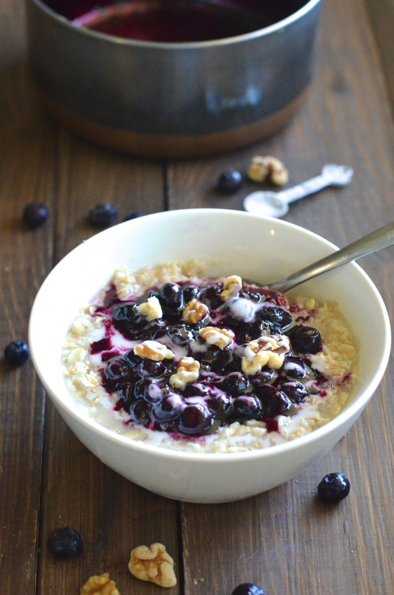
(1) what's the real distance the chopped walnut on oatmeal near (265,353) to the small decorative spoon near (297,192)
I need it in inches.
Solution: 7 inches
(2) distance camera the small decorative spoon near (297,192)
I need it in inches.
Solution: 23 inches
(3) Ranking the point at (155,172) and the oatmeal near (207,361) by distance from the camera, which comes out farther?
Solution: the point at (155,172)
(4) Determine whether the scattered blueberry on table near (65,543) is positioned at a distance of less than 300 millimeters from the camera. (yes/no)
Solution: no
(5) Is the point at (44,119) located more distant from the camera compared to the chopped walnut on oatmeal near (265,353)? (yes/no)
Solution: yes
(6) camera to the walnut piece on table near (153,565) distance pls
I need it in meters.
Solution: 0.42 meters
